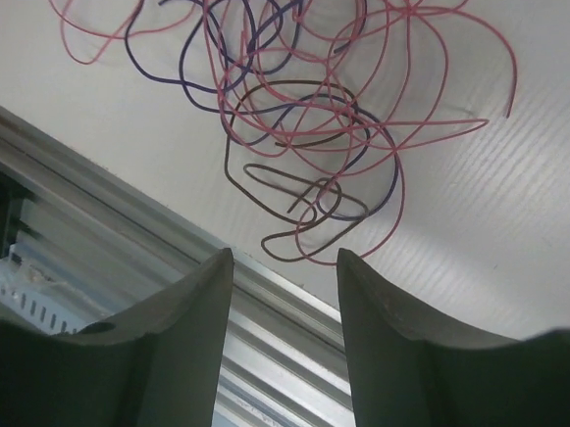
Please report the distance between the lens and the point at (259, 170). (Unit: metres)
It's roughly 0.23 metres from the lens.
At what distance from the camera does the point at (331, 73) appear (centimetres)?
Roughly 20 centimetres.
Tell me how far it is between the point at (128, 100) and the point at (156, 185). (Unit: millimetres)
Roughly 56 millimetres.
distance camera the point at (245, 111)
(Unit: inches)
That's 9 inches.
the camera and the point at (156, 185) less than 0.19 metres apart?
Nope.
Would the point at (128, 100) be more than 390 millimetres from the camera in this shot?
Nope.
